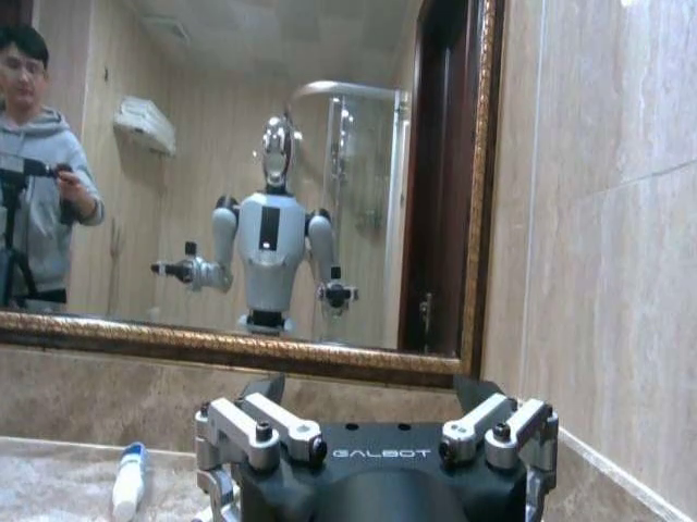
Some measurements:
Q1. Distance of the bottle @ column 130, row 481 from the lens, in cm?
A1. 50.9 cm

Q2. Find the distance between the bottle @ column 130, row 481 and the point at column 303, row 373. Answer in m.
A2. 0.297 m

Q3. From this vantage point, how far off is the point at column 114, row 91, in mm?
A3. 2215 mm

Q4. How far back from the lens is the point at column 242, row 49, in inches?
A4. 105.3 in

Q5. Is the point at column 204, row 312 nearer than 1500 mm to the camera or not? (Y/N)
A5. N

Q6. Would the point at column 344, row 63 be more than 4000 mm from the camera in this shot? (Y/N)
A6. N

